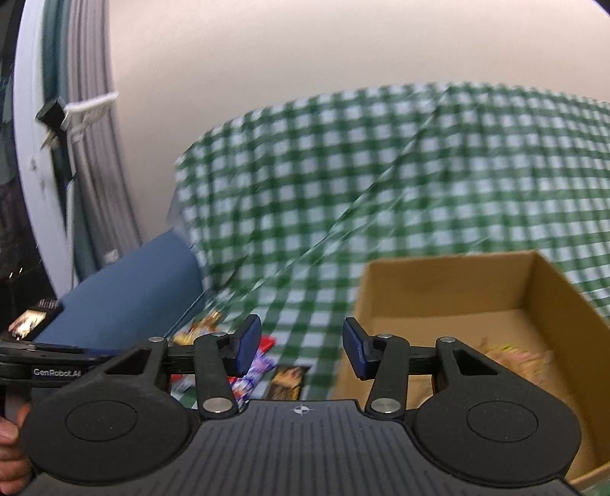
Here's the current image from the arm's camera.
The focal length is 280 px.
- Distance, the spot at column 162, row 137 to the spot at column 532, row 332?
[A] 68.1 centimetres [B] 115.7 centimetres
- B
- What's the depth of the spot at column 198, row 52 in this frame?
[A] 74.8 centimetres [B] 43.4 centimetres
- A
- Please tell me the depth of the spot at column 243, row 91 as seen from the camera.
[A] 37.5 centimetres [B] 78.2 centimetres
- B
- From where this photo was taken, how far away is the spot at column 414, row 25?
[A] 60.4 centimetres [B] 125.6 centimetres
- A
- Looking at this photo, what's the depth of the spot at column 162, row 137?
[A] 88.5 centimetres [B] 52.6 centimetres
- A
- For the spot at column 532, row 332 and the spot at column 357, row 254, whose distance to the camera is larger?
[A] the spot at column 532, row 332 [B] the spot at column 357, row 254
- B
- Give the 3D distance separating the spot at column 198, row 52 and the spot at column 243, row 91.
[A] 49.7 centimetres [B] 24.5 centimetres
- B
